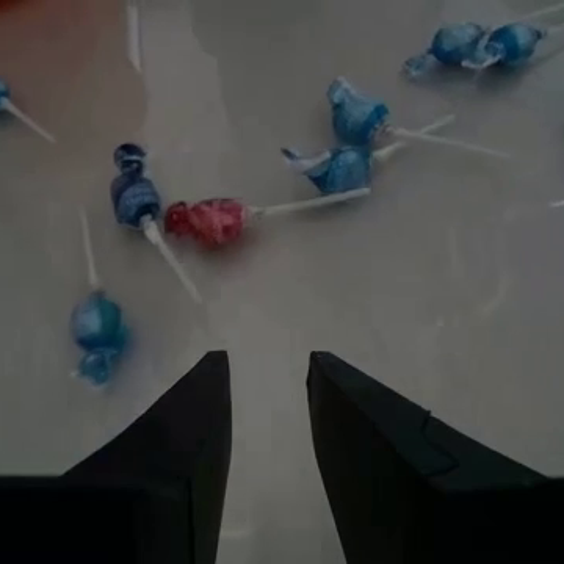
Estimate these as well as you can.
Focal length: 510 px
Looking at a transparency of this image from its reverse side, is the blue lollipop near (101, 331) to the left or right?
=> right
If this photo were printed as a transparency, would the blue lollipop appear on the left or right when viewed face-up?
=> left
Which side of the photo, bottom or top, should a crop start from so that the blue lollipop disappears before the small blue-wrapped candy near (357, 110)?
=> bottom
